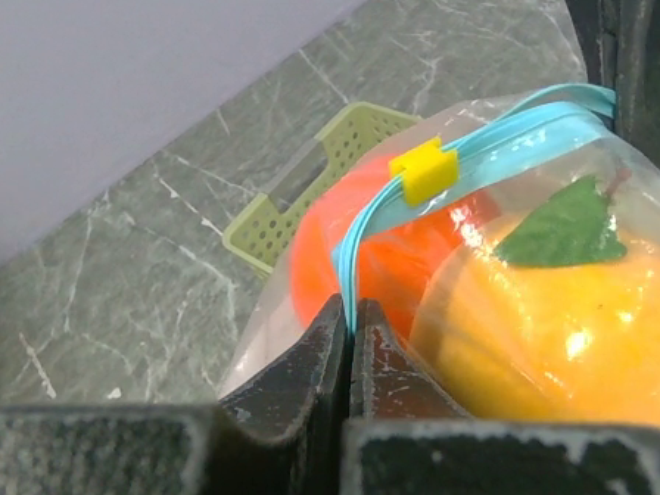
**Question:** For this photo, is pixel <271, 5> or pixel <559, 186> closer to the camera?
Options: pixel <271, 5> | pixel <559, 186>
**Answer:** pixel <559, 186>

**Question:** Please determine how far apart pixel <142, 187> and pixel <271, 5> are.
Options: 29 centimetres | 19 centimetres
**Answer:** 29 centimetres

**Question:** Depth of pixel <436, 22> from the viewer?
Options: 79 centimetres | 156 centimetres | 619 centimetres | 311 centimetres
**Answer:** 79 centimetres

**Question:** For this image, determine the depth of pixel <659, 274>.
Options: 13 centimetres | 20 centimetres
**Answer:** 13 centimetres

